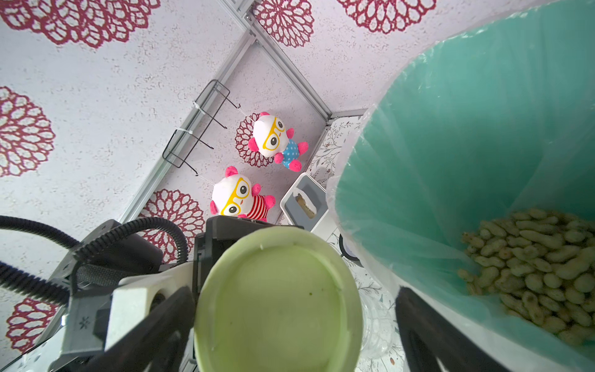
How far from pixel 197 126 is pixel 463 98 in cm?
58.2

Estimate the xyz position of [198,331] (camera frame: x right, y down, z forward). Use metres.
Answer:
(-0.040, 0.057, 0.085)

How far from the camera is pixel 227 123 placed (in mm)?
637

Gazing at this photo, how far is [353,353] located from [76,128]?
670 mm

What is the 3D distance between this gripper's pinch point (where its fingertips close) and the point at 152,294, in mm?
83

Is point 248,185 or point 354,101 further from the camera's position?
point 354,101

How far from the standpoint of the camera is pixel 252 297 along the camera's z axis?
9.5 centimetres

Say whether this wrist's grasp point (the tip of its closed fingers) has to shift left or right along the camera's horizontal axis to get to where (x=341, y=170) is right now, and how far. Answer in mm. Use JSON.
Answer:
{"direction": "right", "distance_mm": 48}

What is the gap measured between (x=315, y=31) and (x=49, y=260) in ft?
2.697

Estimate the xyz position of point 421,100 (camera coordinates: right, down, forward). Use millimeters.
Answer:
(139, -84, 229)

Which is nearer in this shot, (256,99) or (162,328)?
(162,328)

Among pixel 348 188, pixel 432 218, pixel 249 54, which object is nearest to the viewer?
pixel 348 188

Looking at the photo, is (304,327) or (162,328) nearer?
(162,328)

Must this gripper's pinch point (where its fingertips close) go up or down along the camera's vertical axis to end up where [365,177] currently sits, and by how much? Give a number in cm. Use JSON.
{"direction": "up", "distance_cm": 5.6}

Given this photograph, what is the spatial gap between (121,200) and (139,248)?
0.465 m

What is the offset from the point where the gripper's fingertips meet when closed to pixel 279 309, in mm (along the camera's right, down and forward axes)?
(-8, 4, 1)

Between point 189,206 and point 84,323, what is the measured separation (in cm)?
55.8

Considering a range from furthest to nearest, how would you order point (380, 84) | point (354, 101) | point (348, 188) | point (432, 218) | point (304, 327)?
point (354, 101) > point (380, 84) > point (432, 218) > point (348, 188) > point (304, 327)

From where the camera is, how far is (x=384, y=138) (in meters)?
0.228

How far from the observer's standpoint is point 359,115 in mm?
675

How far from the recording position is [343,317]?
9.4 cm

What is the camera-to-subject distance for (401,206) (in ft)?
0.831

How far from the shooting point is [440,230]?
288 millimetres

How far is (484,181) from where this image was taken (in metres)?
0.270

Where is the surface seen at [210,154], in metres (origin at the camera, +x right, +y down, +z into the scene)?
(-0.254, -0.076, 0.627)

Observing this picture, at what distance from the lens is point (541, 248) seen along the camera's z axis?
23.0 cm

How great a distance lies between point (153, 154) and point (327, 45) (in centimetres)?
54.1
